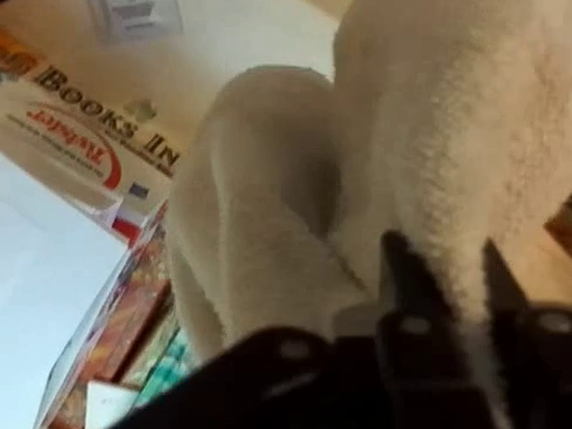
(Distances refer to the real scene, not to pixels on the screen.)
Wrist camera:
Point 155,313 and point 279,353: distance?
=> ~540 millimetres
the depth at point 279,353?
=> The depth is 118 millimetres.
What's the depth to point 155,313?
=> About 646 millimetres from the camera.
Point 1,158 — depth?
=> 535 millimetres, roughly.
Tell me: point 358,254 or point 2,334, which is nearer the camera?
=> Point 358,254 is in front.
At what distance from the camera does point 148,365 appear?
=> Approximately 671 millimetres.
Based on this photo, what's the distance between point 358,254 and point 1,158?
=> That's roughly 422 millimetres.
Estimate the distance between the camera and point 458,167.
=> 145 millimetres, roughly.
